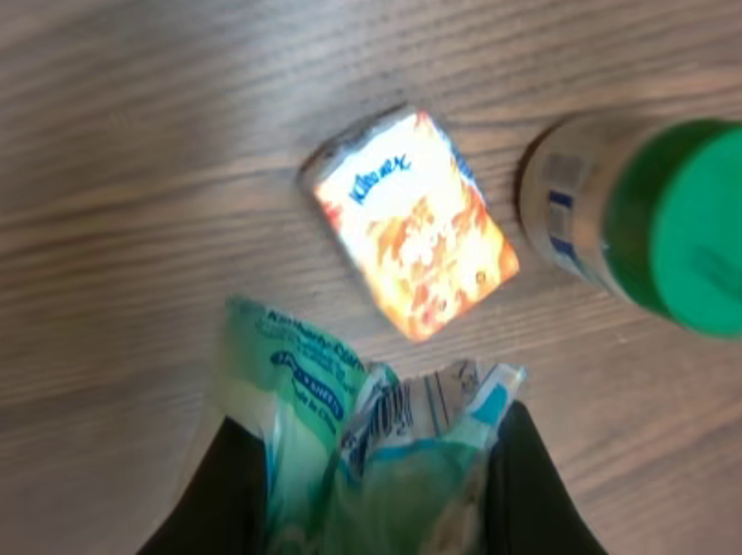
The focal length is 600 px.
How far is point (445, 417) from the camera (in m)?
0.075
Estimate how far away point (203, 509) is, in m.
0.063
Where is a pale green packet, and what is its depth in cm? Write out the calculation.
Location: (377, 441)
Endpoints: (232, 419), (485, 483)
Size in the image = sqrt((485 - 232)^2 + (483 - 419)^2) = 261 px
Physical size: about 3.1 cm
Depth = focal length * physical size / size in the image = 600 * 3.1 / 261 = 7.1 cm
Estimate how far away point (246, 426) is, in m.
0.074
